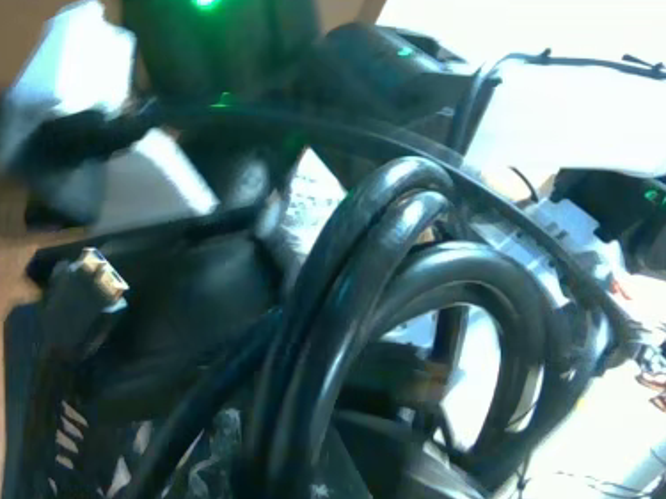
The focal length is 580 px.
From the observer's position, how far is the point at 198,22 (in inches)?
7.47

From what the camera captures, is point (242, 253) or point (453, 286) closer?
point (453, 286)

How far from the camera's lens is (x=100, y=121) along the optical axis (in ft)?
0.503

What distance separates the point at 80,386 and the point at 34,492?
1.37 inches

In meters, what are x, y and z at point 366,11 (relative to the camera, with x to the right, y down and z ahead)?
(0.045, -0.327, 0.790)

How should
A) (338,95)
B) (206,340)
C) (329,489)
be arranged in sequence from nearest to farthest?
(329,489) < (206,340) < (338,95)

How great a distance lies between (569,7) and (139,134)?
3.011ft

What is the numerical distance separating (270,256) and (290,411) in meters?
0.101

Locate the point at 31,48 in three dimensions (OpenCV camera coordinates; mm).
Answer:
(-410, -273, 743)

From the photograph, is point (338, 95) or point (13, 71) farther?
point (13, 71)

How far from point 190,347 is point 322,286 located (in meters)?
0.084

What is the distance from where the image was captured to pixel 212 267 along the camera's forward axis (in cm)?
16.4

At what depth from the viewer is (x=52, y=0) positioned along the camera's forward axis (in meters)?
0.715

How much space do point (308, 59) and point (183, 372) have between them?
0.138 m

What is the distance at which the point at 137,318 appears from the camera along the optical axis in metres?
0.163

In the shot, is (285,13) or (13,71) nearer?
(285,13)

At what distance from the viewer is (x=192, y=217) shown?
17.0cm

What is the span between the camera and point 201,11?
18.8 centimetres

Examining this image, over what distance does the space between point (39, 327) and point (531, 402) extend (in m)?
0.142

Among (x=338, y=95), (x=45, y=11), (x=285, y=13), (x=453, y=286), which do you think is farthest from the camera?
(x=45, y=11)

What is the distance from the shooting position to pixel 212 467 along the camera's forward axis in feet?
0.238

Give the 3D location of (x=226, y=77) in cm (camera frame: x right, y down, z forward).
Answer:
(-3.9, -6.2, 20.4)

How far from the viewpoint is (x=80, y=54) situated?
0.506 ft
